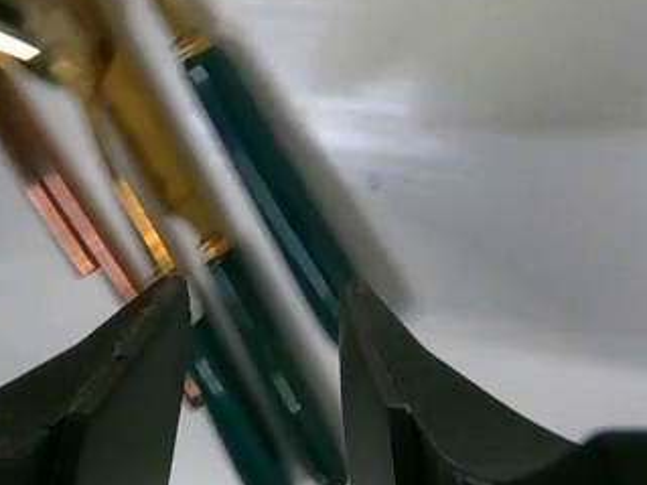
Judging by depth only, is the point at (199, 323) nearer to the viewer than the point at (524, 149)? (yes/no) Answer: no
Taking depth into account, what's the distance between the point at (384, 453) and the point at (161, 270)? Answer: about 14 centimetres
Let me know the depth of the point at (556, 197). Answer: about 18 centimetres
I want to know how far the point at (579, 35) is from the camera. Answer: about 16 centimetres
